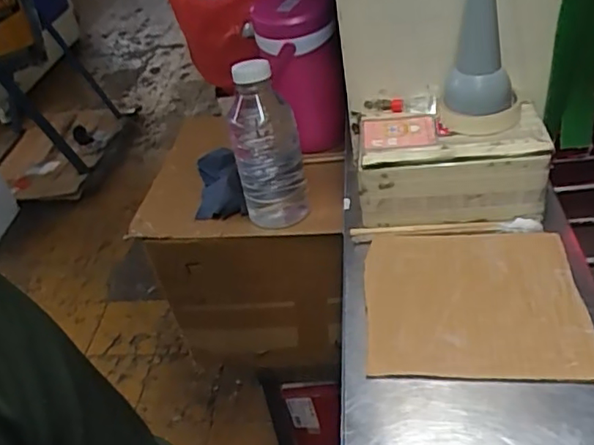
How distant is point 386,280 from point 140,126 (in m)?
2.35

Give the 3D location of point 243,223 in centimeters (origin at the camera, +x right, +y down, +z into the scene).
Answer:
(-7.6, 0.2, 82.3)

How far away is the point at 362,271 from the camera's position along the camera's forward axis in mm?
594

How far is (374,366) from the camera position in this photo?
1.647ft

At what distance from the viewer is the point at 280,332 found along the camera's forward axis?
0.92 metres

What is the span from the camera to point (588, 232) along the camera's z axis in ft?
2.21

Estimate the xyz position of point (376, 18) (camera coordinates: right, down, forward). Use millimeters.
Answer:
(111, -286, 813)

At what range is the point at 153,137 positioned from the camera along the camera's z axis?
2631mm

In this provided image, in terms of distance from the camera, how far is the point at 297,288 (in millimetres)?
856

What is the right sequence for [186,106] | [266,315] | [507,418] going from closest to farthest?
[507,418] < [266,315] < [186,106]

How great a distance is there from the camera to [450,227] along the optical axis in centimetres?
62.9

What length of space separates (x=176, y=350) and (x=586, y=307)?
1275mm

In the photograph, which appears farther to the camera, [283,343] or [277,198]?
[283,343]

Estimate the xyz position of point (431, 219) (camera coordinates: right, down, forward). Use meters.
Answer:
(0.146, -0.003, 0.630)

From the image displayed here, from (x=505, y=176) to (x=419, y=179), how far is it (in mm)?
86

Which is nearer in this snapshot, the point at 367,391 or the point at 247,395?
the point at 367,391

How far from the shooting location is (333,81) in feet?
2.58

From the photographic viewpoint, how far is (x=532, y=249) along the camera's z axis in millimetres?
572

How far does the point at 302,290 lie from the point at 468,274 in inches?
13.42

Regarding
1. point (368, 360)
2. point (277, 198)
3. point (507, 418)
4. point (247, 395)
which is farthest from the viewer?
point (247, 395)

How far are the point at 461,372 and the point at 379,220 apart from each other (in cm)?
20.5

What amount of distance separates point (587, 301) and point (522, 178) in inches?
5.38

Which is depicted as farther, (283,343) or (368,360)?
(283,343)
